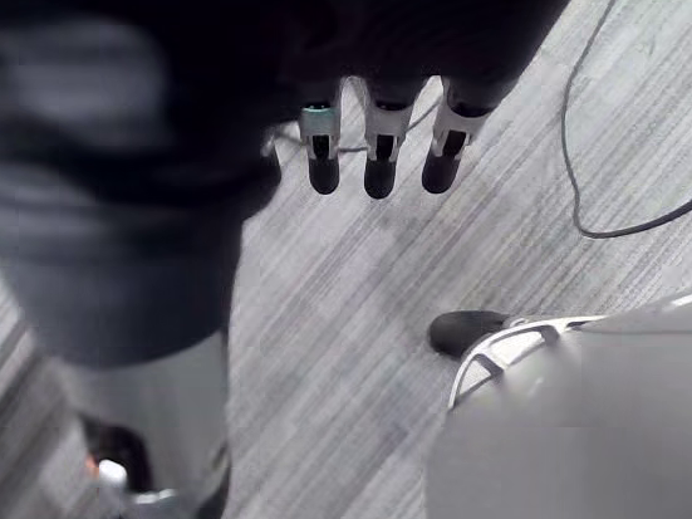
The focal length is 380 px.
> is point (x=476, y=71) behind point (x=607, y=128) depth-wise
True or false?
false
